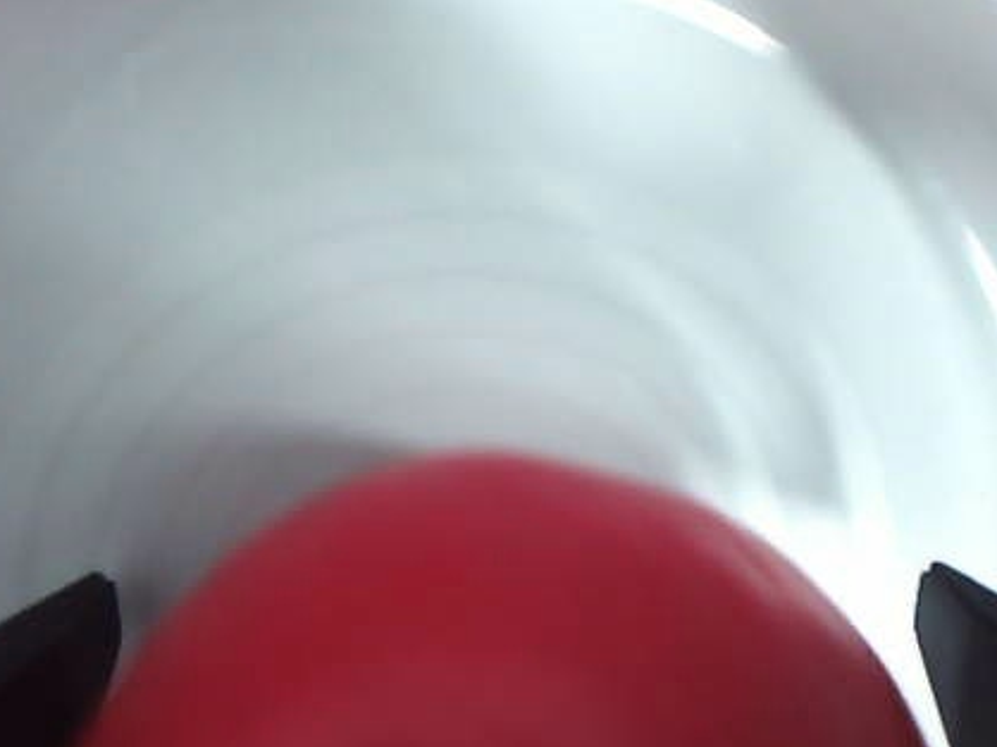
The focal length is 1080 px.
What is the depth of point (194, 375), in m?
0.123
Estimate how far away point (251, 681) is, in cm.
9.5
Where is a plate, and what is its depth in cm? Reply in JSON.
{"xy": [459, 122], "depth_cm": 11.9}
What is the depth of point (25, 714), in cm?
10.3
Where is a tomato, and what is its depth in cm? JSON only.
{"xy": [504, 724], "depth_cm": 9.2}
